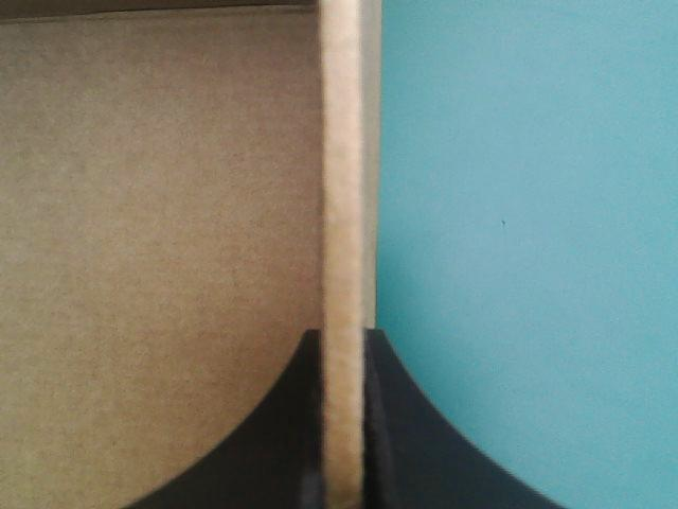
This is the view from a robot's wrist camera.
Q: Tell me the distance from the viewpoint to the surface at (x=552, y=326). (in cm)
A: 33.2 cm
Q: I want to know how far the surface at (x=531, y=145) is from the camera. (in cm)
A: 36.2 cm
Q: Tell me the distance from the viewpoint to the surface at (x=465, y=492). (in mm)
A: 63 mm
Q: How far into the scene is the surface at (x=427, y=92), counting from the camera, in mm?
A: 382 mm
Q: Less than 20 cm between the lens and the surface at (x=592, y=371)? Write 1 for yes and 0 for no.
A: 0
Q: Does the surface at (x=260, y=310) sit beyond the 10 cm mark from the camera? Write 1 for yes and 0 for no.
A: 1
